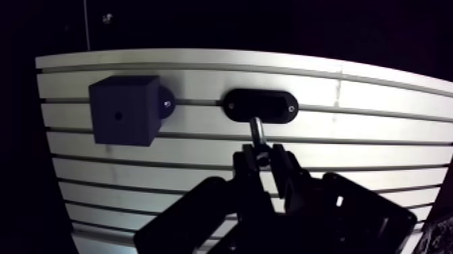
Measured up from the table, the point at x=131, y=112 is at seventy-two millimetres.
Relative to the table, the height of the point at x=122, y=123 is seventy-two millimetres.
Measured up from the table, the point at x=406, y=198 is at zero millimetres.
